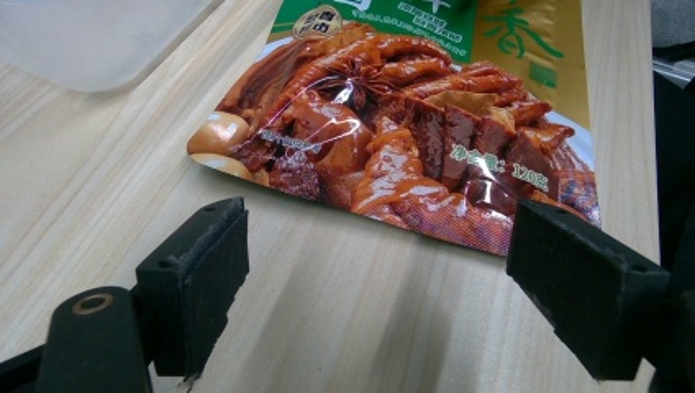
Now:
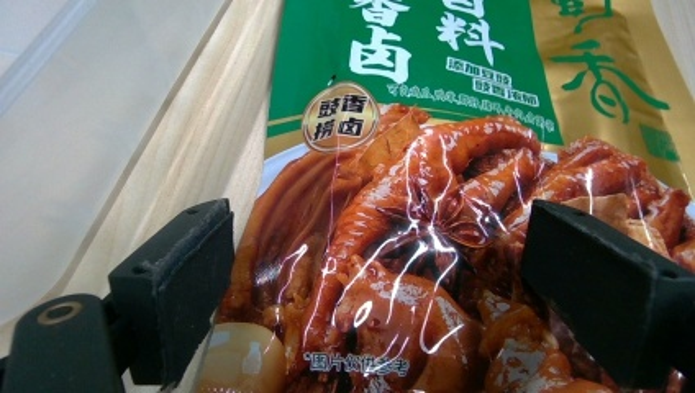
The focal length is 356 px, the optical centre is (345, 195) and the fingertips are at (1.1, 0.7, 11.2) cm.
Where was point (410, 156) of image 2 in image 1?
[354, 46]
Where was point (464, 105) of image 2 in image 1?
[402, 27]
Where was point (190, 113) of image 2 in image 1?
[227, 15]
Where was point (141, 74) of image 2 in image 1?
out of view
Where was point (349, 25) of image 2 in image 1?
out of view
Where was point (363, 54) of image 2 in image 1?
out of view
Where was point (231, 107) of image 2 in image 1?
[254, 16]
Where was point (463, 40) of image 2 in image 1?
out of view
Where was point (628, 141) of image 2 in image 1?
[516, 69]
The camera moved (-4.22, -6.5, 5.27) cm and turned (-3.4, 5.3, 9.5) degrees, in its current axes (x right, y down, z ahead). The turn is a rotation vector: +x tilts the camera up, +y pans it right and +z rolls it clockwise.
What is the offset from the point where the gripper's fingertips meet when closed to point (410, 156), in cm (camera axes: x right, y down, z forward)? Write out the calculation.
Match in image 1: (354, 46)
Lens distortion: small
Corrected for the turn = (354, 46) rotated by (3.4, -5.3, -9.5) degrees = (294, 23)
Parallax in y = 23 - 156 = -133 px
Pixels from centre = 23 - 195 = -172 px
Depth = (focal length * move down - pixels from centre * move ahead) / parallax = (356 * (-6.5) - (-172) * 5.27) / (-133) = (-2314 - (-906.44)) / (-133) = -1407.56 / (-133) = 10.6 cm
Right of the camera = (x - centre x) * depth / focal length = (410 - 345) * 10.6 / 356 = 1.9 cm
Down from the camera = (y - centre y) * depth / focal length = (156 - 195) * 10.6 / 356 = -1.2 cm
Offset = (right, down, depth) - fingertips = (1.9, -1.2, 10.6) - (1.1, 0.7, 11.2) = (0.8, -1.9, -0.6) cm
Between the fingers? no
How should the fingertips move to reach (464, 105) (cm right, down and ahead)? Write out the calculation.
Match in image 1: (402, 27)
Lens distortion: small
Corrected for the turn = (402, 27) rotated by (3.4, -5.3, -9.5) degrees = (339, -3)
Parallax in x = 339 - 464 = -125 px
Pixels from centre = 339 - 345 = -6 px
Depth = (focal length * move right - pixels from centre * move ahead) / parallax = (356 * (-4.22) - (-6) * 5.27) / (-125) = (-1502.32 - (-31.62)) / (-125) = -1470.7 / (-125) = 11.8 cm
Right of the camera = (x - centre x) * depth / focal length = (464 - 345) * 11.8 / 356 = 3.9 cm
Down from the camera = (y - centre y) * depth / focal length = (105 - 195) * 11.8 / 356 = -3.0 cm
Offset = (right, down, depth) - fingertips = (3.9, -3.0, 11.8) - (1.1, 0.7, 11.2) = (2.8, -3.7, 0.6) cm
Between the fingers? no
